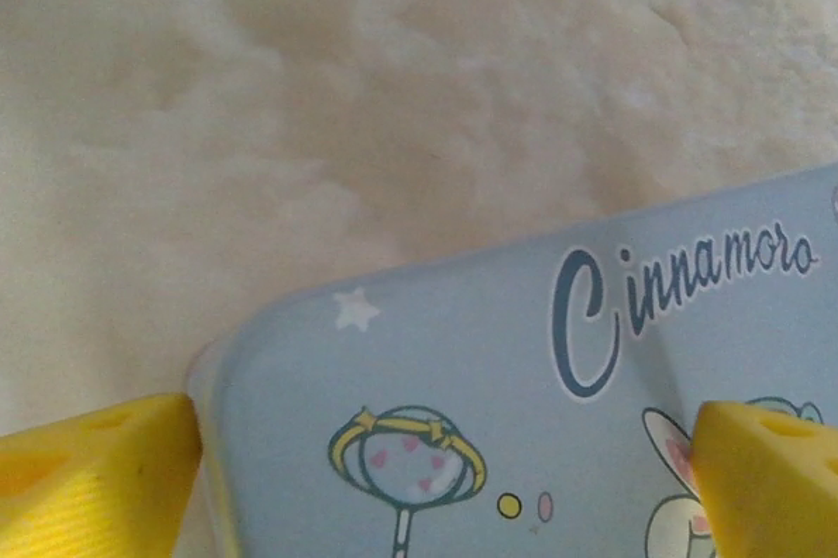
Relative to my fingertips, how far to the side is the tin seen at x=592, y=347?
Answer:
right by 2.3 cm
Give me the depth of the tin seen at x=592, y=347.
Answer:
8.7 cm
